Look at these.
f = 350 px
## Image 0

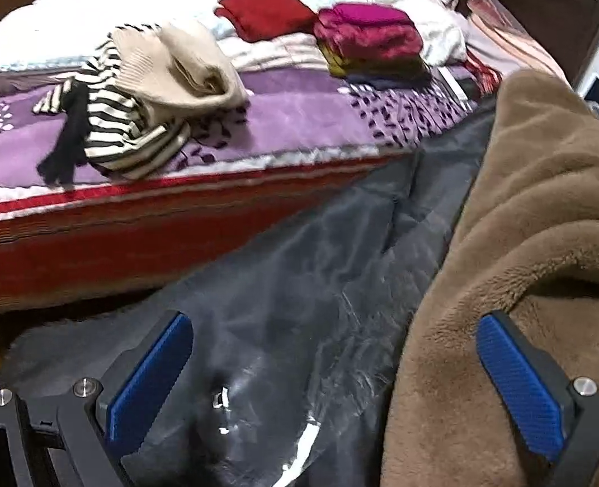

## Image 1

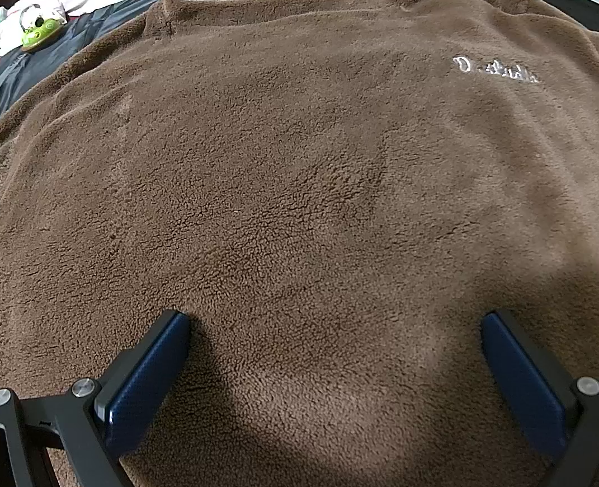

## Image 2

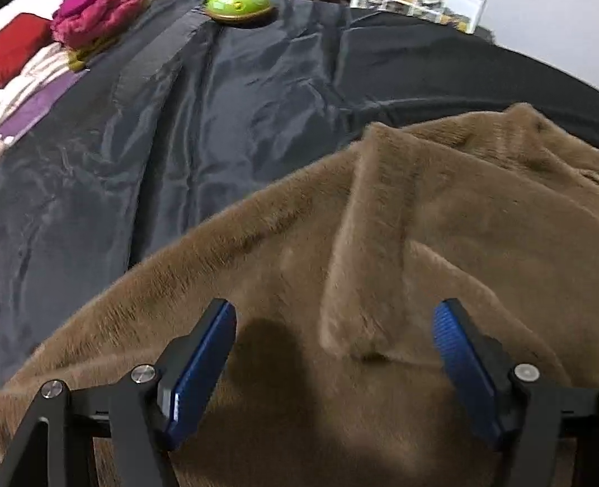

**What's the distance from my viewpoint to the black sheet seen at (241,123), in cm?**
22.0

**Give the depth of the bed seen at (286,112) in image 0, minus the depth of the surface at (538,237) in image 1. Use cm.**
55.8

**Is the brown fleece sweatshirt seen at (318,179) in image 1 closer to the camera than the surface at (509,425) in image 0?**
No

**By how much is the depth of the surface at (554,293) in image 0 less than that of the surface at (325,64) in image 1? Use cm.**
7.2

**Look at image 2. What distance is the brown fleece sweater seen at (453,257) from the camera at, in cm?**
14.0

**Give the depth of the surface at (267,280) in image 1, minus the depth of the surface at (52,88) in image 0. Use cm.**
-47.6

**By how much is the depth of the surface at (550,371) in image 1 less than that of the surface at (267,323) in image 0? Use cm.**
7.8

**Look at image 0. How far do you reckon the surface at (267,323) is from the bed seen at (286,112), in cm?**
60.3

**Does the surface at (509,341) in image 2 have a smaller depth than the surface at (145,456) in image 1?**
No

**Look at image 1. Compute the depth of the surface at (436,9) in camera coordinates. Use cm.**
21.6

